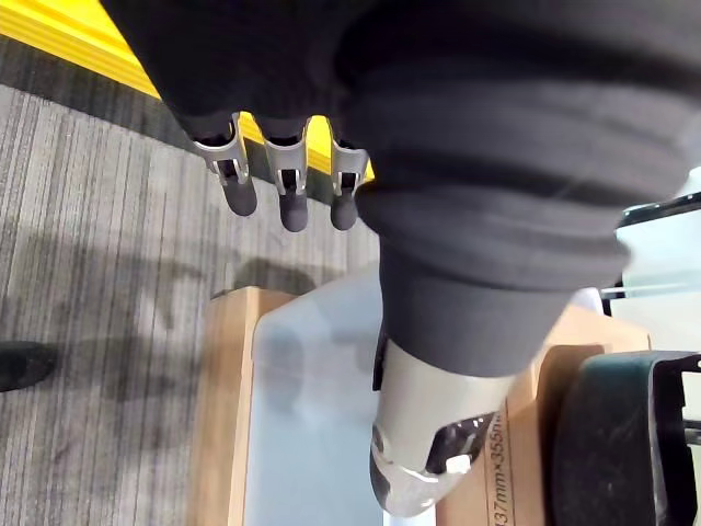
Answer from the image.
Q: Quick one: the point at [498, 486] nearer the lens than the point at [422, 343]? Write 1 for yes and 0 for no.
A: 0
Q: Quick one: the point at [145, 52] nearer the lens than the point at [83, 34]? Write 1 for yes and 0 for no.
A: 1
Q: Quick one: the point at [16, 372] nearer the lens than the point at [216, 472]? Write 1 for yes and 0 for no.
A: 1
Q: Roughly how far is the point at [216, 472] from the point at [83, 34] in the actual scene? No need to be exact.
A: My estimate is 23 inches.
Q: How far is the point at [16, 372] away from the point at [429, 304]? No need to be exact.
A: About 22 inches apart.
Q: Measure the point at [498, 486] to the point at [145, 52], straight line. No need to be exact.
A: They're about 10 inches apart.
